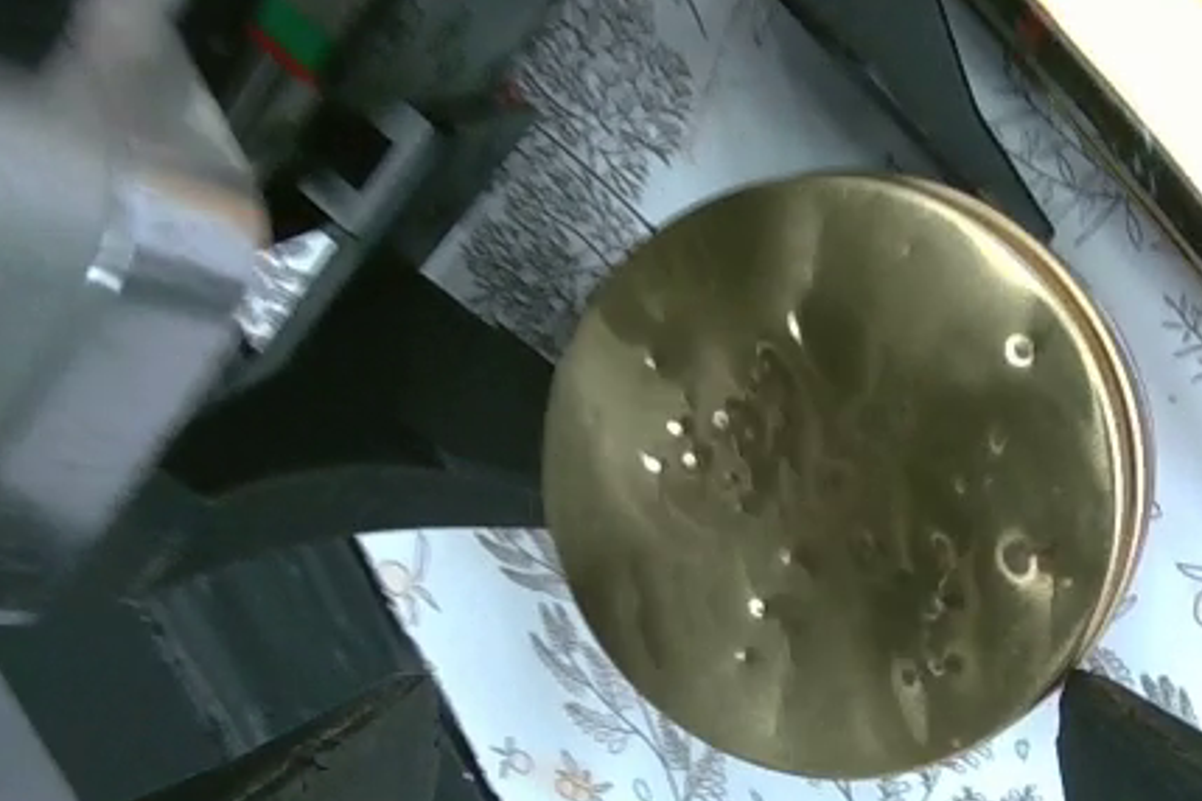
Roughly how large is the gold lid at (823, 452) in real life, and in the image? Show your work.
Physical span: about 8.0 cm
Opposite edges: (629, 258), (1053, 682)
Apparent span = sqrt((1053 - 629)^2 + (682 - 258)^2) = 600 px
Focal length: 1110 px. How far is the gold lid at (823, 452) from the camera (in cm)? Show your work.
Depth = focal length * physical span / apparent span = 1110 * 8.0 / 600 = 14.8 cm
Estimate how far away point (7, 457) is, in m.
0.07
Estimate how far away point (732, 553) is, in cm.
15.4
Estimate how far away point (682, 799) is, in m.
0.25
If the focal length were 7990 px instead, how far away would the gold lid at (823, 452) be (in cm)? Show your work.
Depth = focal length * physical span / apparent span = 7990 * 8.0 / 600 = 106.5 cm
